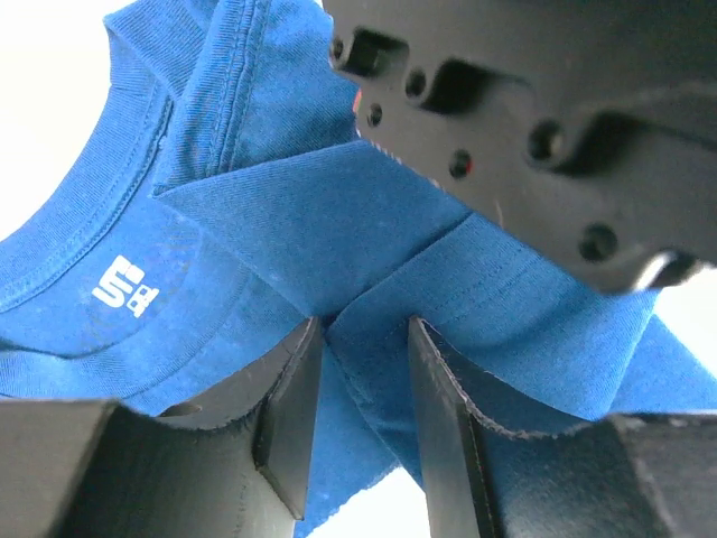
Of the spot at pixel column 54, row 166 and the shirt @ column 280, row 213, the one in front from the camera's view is the shirt @ column 280, row 213.
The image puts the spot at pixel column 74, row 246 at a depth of 0.171 m.
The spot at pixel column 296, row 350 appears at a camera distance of 0.112 m.
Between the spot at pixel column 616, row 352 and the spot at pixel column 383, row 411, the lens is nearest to the spot at pixel column 616, row 352.
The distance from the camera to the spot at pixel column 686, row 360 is 0.139 m.
